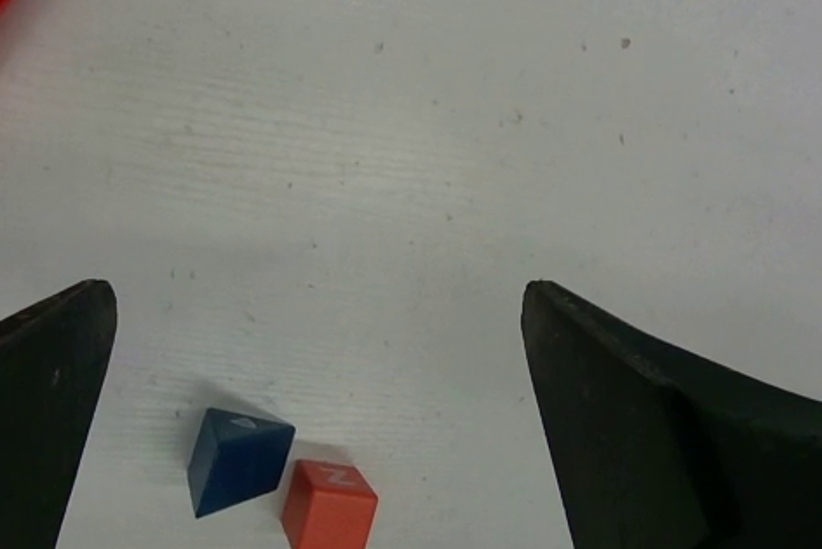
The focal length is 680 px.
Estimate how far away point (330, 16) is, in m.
0.289
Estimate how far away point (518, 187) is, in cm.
32.3
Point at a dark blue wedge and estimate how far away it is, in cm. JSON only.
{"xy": [239, 457], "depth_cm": 26.4}
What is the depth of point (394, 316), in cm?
30.9
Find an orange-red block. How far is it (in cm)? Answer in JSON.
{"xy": [330, 511], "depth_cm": 27.3}
